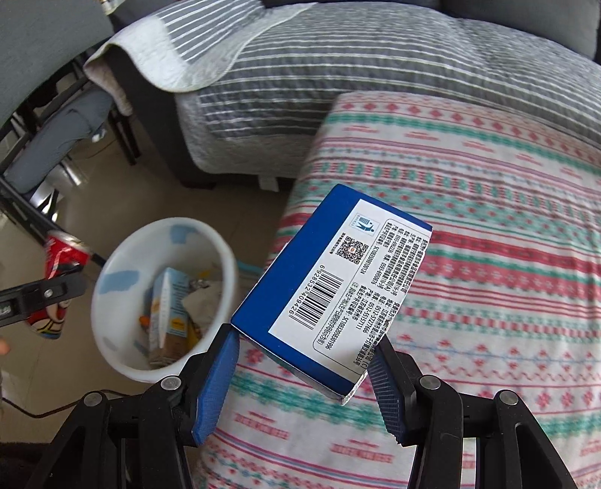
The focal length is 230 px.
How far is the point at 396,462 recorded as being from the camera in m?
0.13

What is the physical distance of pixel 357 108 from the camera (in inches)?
11.23

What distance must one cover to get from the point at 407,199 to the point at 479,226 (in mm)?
69

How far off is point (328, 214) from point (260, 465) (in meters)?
0.18

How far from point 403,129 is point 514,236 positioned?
163 millimetres

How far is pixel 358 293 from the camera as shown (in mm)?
111

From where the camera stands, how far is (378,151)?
0.25 m

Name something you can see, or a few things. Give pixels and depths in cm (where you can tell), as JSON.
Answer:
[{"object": "bin", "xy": [124, 244], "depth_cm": 27.5}, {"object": "light blue carton", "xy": [169, 301]}]

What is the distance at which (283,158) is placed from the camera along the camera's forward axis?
0.50 metres

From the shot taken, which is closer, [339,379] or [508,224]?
[339,379]

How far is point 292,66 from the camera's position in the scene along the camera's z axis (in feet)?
1.05

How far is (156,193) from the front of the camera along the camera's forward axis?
819 mm

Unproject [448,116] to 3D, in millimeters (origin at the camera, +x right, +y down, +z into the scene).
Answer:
(182, -163, 256)

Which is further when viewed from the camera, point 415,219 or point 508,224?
point 508,224

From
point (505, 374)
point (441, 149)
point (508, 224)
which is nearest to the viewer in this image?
point (505, 374)

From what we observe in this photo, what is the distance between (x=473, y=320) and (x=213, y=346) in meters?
0.18

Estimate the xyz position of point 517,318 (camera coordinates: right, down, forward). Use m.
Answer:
(0.175, 0.054, 0.153)

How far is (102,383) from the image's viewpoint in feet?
1.65
